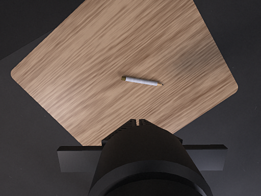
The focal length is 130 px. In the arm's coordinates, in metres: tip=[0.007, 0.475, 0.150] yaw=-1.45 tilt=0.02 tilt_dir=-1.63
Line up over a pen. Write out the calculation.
Pen: at (141, 81)
Going straight down, the gripper lands at: (132, 97)
Offset right in the picture ≈ 0.016 m
Offset up in the picture ≈ 0.036 m
Picture right, in the arm's axes = (cos(yaw), sin(yaw)) = (cos(-1.45), sin(-1.45)) = (0.121, -0.993)
Picture up, in the arm's axes = (-sin(yaw), cos(yaw)) = (0.993, 0.121)
Move = offset right × picture right + offset up × picture up = 0.016 × (0.121, -0.993) + 0.036 × (0.993, 0.121) = (0.038, -0.012) m
Target = tip + move = (0.007, 0.475) + (0.038, -0.012) = (0.045, 0.463) m
Distance to move = √(0.038² + (-0.012)²) = 0.040 m
Lined up before the move (within 0.02 m)? 0.040 ≥ 0.02, so no
